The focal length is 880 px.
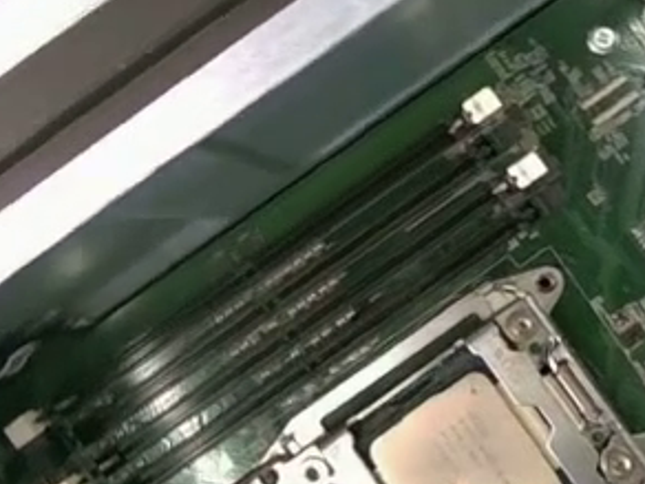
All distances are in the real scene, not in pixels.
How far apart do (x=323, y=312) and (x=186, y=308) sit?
0.038m

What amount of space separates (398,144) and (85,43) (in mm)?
152

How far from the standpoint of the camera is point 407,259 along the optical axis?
242 millimetres

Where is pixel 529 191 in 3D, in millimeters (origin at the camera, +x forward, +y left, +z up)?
(230, -55, 14)

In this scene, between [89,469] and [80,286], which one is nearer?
[80,286]

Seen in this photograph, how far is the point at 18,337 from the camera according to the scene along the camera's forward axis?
0.768 ft

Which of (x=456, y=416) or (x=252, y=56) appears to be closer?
(x=252, y=56)

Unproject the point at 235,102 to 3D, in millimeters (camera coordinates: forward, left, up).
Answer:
(97, 9, 15)

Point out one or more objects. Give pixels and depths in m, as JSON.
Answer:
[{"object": "cpu", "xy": [460, 458], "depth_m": 0.235}, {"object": "case wall", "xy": [281, 43], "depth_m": 0.096}]

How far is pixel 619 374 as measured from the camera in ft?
0.779

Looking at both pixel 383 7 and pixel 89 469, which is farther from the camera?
pixel 89 469

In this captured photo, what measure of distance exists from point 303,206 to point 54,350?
8.1cm

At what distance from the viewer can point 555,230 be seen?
0.239 m

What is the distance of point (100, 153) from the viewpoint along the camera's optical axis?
0.323 feet

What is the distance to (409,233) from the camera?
9.50 inches

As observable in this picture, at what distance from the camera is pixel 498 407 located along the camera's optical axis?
0.234 m

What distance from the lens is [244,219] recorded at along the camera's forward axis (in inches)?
9.56

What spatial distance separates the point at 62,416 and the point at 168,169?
0.166m
